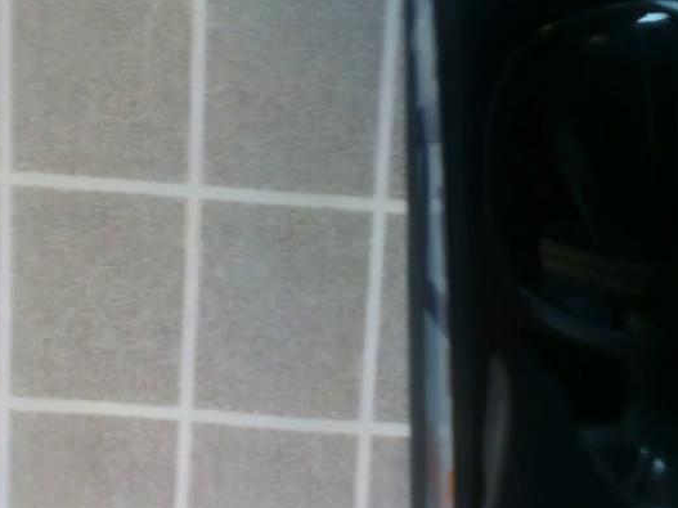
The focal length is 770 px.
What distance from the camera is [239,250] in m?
0.160

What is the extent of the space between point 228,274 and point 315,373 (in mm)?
28

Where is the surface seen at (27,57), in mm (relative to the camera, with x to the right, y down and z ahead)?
(-62, -39, 154)

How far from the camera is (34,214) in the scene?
15.8 cm

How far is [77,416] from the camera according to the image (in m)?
0.164

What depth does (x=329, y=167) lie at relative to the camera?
15.8 cm

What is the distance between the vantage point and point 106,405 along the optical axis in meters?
0.164

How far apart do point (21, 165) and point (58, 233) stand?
15 mm

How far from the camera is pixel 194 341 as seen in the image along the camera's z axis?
0.532ft

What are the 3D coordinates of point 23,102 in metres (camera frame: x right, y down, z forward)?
(-0.063, -0.030, 0.155)

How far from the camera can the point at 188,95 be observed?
6.14 inches

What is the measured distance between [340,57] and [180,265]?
0.054m

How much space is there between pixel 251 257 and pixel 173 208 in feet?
0.062

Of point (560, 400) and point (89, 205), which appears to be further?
point (89, 205)

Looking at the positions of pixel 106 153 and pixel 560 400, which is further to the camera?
pixel 106 153

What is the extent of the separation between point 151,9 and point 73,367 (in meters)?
0.075

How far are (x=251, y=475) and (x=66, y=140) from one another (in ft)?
0.262

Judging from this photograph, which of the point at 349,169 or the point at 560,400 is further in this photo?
the point at 349,169

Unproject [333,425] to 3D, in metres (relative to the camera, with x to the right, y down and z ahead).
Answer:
(-0.001, 0.037, 0.165)

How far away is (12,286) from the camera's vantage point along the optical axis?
0.526ft

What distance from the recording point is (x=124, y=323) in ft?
0.530
